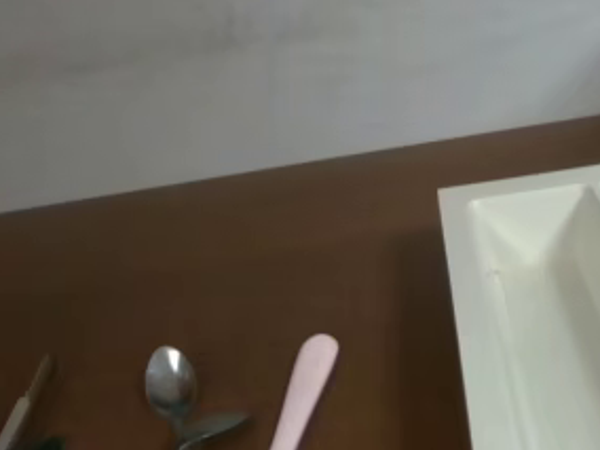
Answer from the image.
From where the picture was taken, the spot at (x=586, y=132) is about 55.5 centimetres away.
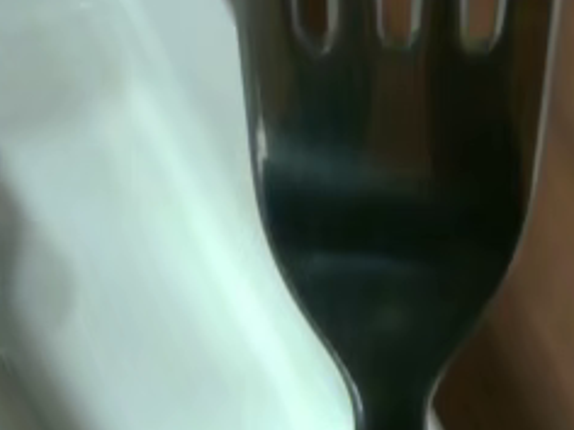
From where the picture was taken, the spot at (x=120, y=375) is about 23.3 centimetres away.
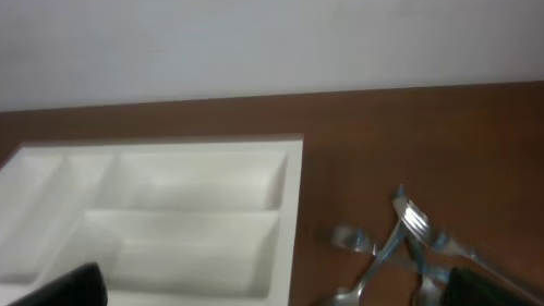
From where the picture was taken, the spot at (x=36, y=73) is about 66.8 centimetres away.
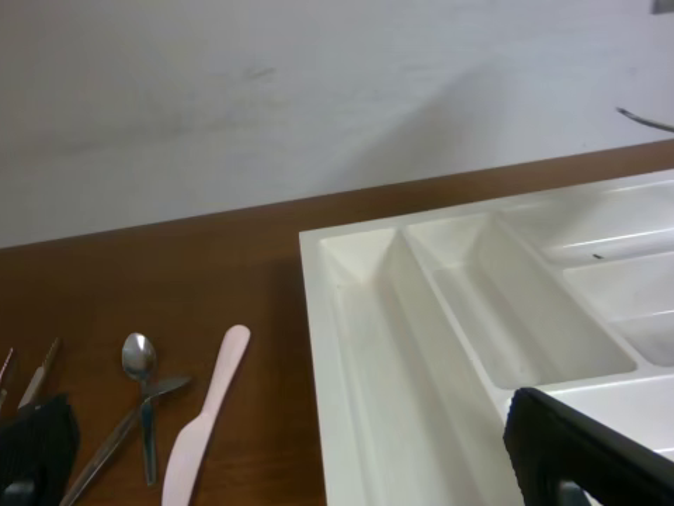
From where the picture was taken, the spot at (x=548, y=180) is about 57.4 centimetres away.
